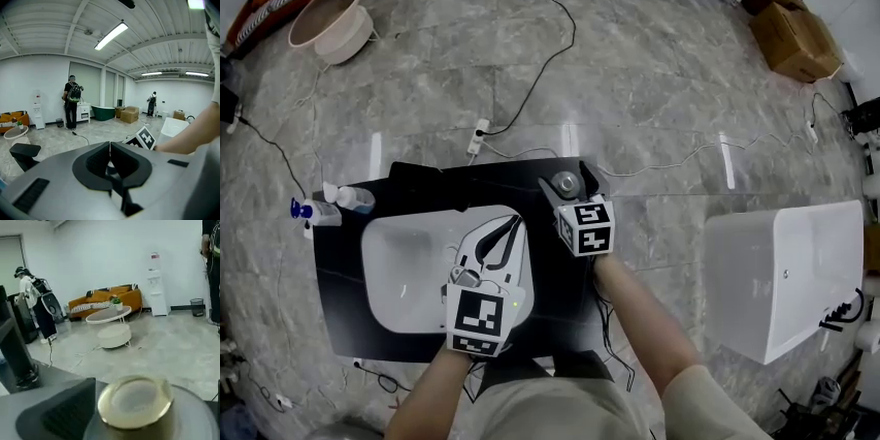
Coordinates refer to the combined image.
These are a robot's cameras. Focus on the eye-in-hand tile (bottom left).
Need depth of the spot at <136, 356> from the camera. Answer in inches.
69.3 inches
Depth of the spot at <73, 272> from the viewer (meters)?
4.465 meters
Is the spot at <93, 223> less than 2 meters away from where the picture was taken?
no
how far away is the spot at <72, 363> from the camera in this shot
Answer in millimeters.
2078 millimeters
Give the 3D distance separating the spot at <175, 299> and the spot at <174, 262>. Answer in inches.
31.0 inches
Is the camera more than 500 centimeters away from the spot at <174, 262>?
no
